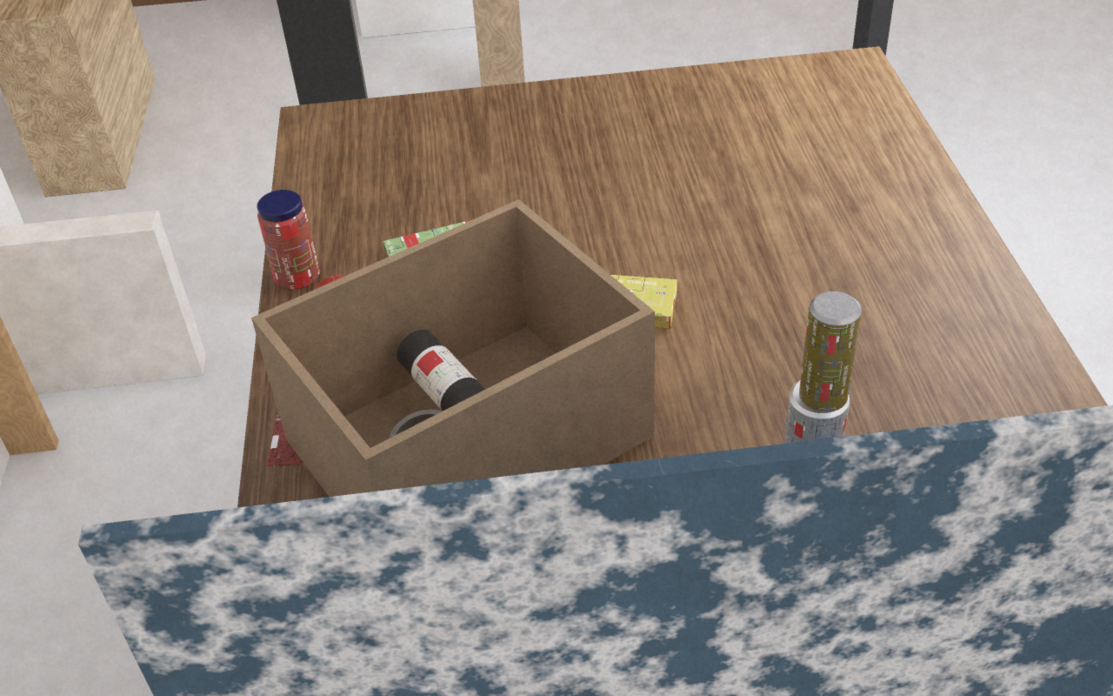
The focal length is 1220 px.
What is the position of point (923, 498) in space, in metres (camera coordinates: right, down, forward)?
(0.334, 0.137, 1.105)

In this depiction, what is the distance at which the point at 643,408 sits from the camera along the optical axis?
1.580 meters

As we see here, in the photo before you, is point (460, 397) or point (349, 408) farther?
point (349, 408)

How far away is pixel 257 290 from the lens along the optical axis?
3.363 meters

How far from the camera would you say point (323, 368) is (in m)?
1.609

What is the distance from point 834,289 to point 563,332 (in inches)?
17.20

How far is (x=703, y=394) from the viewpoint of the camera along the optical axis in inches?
66.30

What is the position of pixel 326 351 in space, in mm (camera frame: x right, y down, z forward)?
(-302, 4, 1596)

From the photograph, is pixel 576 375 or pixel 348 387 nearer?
pixel 576 375

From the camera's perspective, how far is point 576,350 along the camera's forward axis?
1436 millimetres

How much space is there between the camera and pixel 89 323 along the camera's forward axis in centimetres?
295.9

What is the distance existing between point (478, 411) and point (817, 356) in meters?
0.386

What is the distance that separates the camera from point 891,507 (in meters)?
1.108

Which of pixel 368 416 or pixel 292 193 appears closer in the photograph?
pixel 368 416

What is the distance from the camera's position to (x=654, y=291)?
71.46 inches

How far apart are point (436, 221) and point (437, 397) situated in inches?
20.59

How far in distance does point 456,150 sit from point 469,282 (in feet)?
1.821
